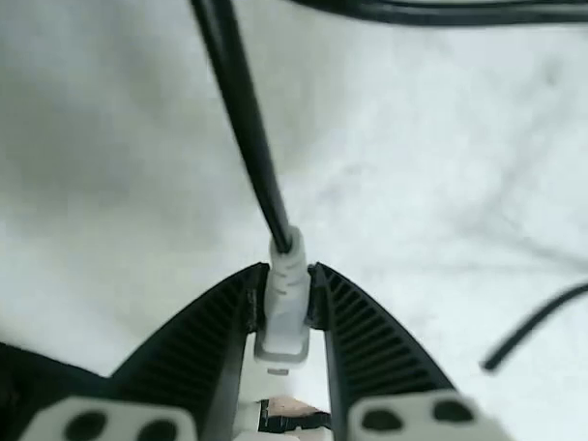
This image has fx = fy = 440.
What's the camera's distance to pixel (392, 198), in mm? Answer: 139mm
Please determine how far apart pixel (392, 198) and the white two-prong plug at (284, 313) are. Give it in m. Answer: 0.051m
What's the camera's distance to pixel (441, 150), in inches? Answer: 4.9in
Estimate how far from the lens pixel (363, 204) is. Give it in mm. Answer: 142mm
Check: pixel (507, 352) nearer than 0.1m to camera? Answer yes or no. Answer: no
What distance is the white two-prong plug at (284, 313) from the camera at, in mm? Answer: 120mm
